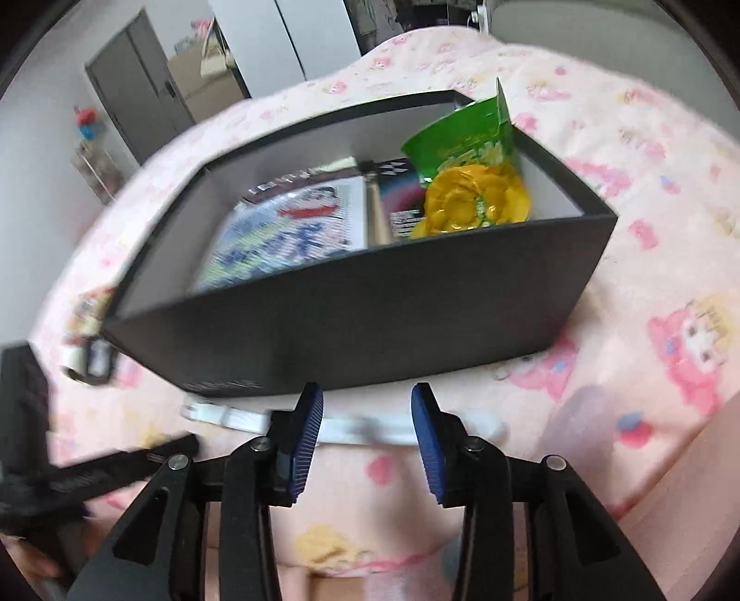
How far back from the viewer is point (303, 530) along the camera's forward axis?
158mm

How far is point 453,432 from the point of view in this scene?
0.282ft

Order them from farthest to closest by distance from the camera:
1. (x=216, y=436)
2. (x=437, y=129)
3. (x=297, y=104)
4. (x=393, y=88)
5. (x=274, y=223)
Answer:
(x=297, y=104) → (x=393, y=88) → (x=274, y=223) → (x=216, y=436) → (x=437, y=129)

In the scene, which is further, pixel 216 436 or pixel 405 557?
pixel 216 436

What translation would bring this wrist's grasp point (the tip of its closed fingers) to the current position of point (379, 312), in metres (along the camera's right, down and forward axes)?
(0.005, -0.038, -0.002)

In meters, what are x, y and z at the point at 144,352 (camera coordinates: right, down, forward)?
(-0.161, 0.026, 0.161)

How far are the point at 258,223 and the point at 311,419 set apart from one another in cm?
23.5

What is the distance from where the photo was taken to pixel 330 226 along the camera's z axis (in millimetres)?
233

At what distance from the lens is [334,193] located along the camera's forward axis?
0.261 meters

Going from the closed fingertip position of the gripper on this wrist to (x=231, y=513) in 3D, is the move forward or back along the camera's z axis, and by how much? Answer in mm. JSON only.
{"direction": "back", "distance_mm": 79}

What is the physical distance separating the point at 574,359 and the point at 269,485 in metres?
0.179

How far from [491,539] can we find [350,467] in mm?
145

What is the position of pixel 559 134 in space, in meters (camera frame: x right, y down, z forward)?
(0.238, -0.223, 0.236)

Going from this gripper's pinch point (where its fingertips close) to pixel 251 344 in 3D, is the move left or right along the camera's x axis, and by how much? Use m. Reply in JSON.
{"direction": "left", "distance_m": 0.065}

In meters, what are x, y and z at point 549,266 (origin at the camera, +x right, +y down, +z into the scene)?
(0.079, -0.021, 0.103)

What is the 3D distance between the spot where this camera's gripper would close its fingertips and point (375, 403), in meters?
0.064

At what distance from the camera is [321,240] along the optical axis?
0.743 ft

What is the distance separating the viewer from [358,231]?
221 mm

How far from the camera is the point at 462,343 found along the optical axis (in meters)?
0.152

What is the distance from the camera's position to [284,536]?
15.6 cm

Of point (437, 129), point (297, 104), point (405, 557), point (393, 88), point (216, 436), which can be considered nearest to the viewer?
point (405, 557)

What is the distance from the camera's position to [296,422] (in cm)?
9.1

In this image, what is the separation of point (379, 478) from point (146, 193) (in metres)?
0.994

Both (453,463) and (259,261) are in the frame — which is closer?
(453,463)

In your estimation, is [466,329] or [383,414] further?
[383,414]
